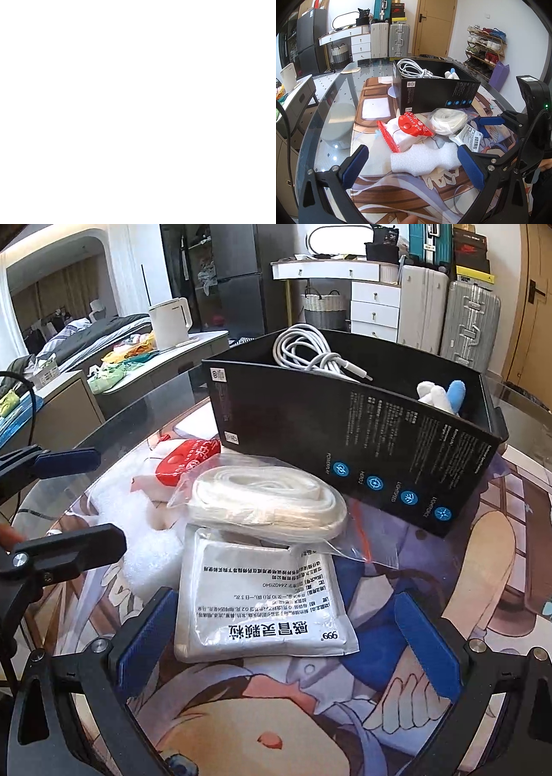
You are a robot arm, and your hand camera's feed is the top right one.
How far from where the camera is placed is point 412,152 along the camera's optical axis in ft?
0.407

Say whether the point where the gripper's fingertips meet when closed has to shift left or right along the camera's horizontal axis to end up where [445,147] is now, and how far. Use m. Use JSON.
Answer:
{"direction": "right", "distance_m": 0.044}

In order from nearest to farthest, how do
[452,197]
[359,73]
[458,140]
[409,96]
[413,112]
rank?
[452,197] → [458,140] → [409,96] → [413,112] → [359,73]

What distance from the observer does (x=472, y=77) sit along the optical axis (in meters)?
0.212

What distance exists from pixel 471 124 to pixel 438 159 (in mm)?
126

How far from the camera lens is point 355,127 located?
165 millimetres

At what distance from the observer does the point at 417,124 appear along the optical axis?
0.513 feet

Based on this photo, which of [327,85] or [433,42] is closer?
[327,85]

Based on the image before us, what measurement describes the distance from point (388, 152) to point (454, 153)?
0.303ft

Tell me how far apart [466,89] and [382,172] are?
213 mm

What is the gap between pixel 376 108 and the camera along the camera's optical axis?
0.205m

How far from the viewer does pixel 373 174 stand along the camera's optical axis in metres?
0.116

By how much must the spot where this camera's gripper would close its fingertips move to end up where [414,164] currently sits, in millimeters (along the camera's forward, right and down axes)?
(-16, 2, 23)

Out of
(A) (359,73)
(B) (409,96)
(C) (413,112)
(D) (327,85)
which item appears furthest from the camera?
(D) (327,85)

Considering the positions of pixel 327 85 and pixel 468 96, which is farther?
pixel 327 85

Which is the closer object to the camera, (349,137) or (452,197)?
(452,197)

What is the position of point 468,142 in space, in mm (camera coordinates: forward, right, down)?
(156, 91, 46)

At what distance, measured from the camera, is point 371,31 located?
120.1 centimetres

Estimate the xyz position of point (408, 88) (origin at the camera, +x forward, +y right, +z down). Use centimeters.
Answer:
(16.1, -0.8, -4.1)

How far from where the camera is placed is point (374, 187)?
0.340ft

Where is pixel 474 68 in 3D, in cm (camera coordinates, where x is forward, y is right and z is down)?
(141.0, 99.0, -75.2)

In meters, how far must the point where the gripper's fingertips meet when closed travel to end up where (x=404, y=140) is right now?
0.014

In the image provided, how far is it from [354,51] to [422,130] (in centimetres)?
192.9

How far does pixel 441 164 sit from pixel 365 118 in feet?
0.493

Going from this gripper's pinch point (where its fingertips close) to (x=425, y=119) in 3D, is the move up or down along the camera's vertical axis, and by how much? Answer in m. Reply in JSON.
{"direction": "up", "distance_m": 0.026}

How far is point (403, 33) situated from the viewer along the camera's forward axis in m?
1.367

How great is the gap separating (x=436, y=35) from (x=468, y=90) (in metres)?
2.485
